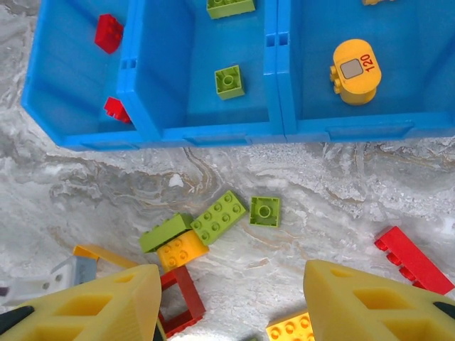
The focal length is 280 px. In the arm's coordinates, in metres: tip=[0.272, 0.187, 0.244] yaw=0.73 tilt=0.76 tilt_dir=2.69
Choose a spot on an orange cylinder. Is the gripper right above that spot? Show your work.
Orange cylinder: at (355, 71)
Where the gripper would land: (301, 250)
Error right in the image ~ 0.073 m
Error up in the image ~ 0.179 m
Image right, in the arm's axes = (cos(yaw), sin(yaw)) = (cos(0.73), sin(0.73)) = (0.745, 0.667)
Image up, in the arm's axes = (-sin(yaw), cos(yaw)) = (-0.667, 0.745)
Move = error right * image right + error up * image up = 0.073 * (0.745, 0.667) + 0.179 * (-0.667, 0.745) = (-0.065, 0.182) m
Goal = tip + move = (0.272, 0.187) + (-0.065, 0.182) = (0.207, 0.369) m
Distance to move = sqrt((-0.065)**2 + 0.182**2) = 0.193 m
Lined up (within 0.02 m)? 0.193 >= 0.02, so no
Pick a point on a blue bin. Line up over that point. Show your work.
Blue bin: at (207, 131)
Where the gripper would land: (301, 250)
Error right in the image ~ -0.084 m
Error up in the image ~ 0.129 m
Image right, in the arm's axes = (cos(yaw), sin(yaw)) = (cos(0.73), sin(0.73)) = (0.745, 0.667)
Image up, in the arm's axes = (-sin(yaw), cos(yaw)) = (-0.667, 0.745)
Move = error right * image right + error up * image up = -0.084 * (0.745, 0.667) + 0.129 * (-0.667, 0.745) = (-0.149, 0.040) m
Goal = tip + move = (0.272, 0.187) + (-0.149, 0.040) = (0.123, 0.227) m
Distance to move = sqrt((-0.149)**2 + 0.040**2) = 0.154 m
Lined up to begin with (within 0.02 m)? 0.154 >= 0.02, so no
